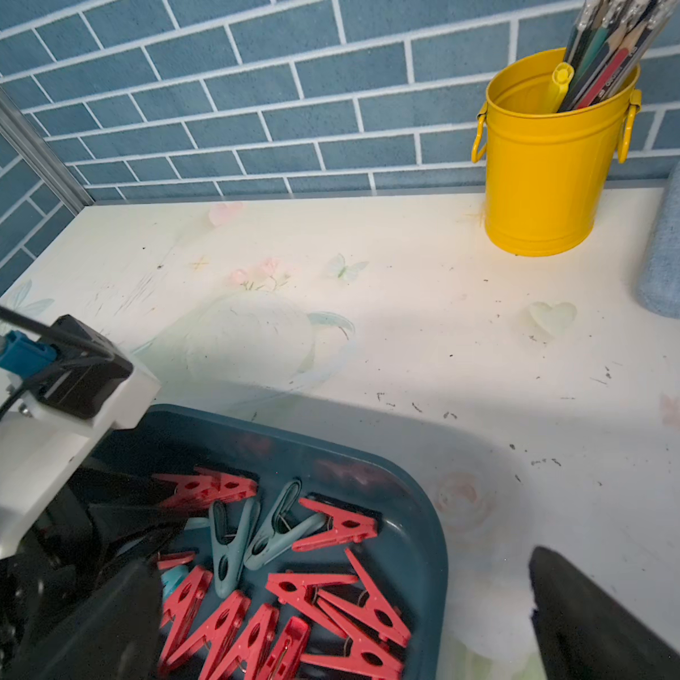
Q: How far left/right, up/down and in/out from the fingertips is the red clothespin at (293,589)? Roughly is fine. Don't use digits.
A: left three centimetres / down fifteen centimetres / forward nine centimetres
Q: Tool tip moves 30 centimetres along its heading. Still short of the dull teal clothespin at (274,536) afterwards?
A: no
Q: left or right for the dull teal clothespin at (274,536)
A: left
